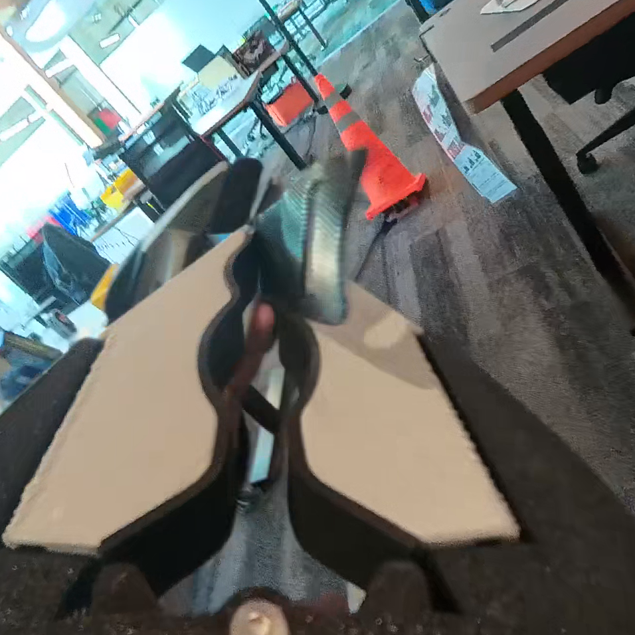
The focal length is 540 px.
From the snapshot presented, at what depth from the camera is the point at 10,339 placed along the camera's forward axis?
1.67 m

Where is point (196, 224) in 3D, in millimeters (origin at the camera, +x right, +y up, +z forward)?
(-53, 41, 221)

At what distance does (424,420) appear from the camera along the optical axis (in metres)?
0.08

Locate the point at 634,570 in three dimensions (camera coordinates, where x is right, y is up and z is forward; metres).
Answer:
(0.035, -0.028, 0.067)

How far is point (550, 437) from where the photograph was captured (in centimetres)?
8.2

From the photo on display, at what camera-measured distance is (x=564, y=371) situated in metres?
1.46

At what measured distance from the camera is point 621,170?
1859 millimetres

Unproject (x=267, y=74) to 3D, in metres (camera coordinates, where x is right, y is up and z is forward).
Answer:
(-0.437, 2.052, 4.324)

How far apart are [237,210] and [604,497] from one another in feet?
0.58

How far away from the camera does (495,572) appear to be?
6.5 centimetres

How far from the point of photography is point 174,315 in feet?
0.33

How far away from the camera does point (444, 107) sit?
60.55 inches

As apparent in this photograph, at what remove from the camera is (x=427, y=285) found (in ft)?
6.85
